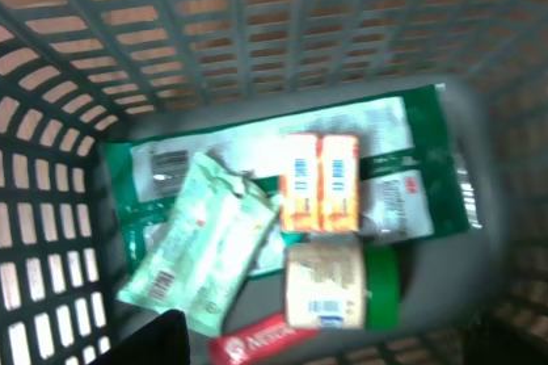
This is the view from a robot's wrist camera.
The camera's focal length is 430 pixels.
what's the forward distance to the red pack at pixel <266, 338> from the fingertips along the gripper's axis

Around 19 centimetres.

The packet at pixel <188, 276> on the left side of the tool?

Yes.

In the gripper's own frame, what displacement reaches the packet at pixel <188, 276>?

11 centimetres left, then 14 centimetres down, then 20 centimetres forward.

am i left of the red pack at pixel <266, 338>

No.

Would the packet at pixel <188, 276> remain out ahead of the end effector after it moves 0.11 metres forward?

Yes.

